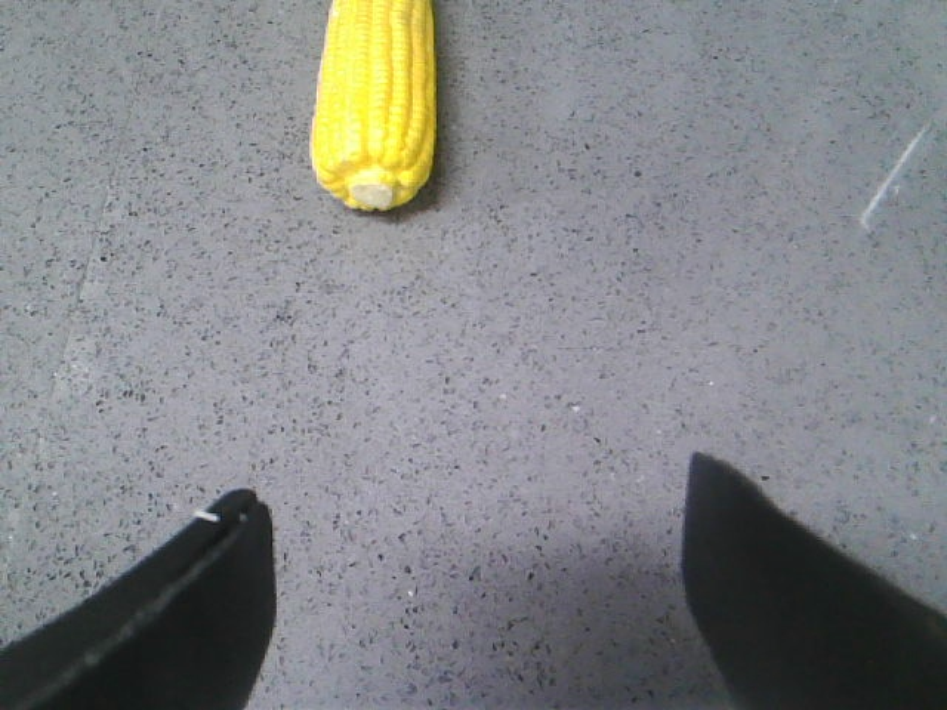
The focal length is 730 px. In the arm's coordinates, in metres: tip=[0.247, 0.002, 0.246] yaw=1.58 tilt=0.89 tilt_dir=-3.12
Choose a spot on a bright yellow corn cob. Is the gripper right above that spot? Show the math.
Bright yellow corn cob: at (376, 114)
Going straight down, the gripper lands at: (495, 658)
Error right in the image ≈ -0.041 m
Error up in the image ≈ 0.195 m
Image right, in the arm's axes = (cos(yaw), sin(yaw)) = (cos(1.58), sin(1.58)) = (-0.009, 1.000)
Image up, in the arm's axes = (-sin(yaw), cos(yaw)) = (-1.000, -0.009)
Move = error right × image right + error up × image up = -0.041 × (-0.009, 1.000) + 0.195 × (-1.000, -0.009) = (-0.195, -0.043) m
Goal = tip + move = (0.247, 0.002) + (-0.195, -0.043) = (0.052, -0.041) m
Length of the move = √((-0.195)² + (-0.043)²) = 0.200 m
Lined up (within 0.02 m)? 0.200 ≥ 0.02, so no
